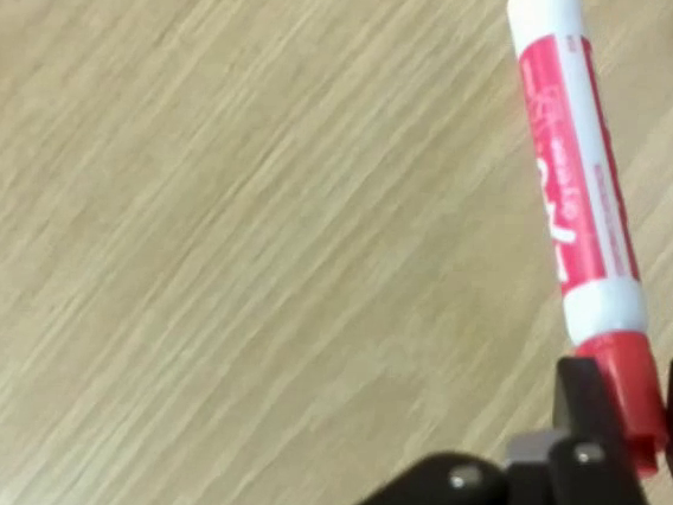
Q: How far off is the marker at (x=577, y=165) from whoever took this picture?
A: About 18cm
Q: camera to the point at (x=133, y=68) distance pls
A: About 32cm
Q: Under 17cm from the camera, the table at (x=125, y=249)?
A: No
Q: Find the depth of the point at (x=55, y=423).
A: About 34cm
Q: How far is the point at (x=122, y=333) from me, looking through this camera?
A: About 33cm
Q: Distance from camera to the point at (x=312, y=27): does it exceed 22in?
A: No
